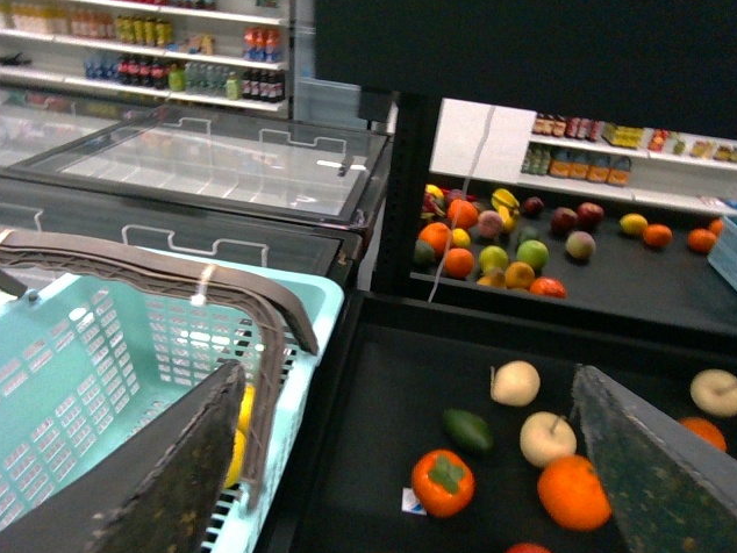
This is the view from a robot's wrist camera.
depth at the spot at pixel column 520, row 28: 0.341 m
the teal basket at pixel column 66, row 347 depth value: 0.465 m
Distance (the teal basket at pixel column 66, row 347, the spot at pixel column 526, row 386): 0.696 m
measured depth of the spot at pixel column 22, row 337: 0.416 m
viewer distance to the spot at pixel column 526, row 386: 0.820 m
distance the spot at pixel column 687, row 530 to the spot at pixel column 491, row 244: 1.395 m
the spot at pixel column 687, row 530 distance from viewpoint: 0.069 m
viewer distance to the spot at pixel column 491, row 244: 1.419 m
